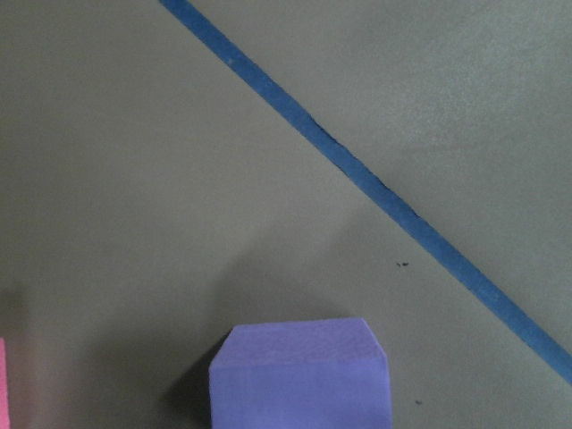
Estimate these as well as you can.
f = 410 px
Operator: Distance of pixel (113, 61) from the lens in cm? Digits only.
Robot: 20.5
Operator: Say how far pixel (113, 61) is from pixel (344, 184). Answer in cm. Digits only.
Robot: 13.0
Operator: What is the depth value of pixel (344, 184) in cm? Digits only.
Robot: 19.9
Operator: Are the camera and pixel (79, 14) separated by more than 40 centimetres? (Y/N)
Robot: N.
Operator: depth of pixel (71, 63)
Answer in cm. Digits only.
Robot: 20.6
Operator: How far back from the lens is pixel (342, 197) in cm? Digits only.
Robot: 19.8
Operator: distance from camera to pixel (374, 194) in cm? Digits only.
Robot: 19.8
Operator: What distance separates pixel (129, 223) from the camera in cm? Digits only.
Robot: 20.1
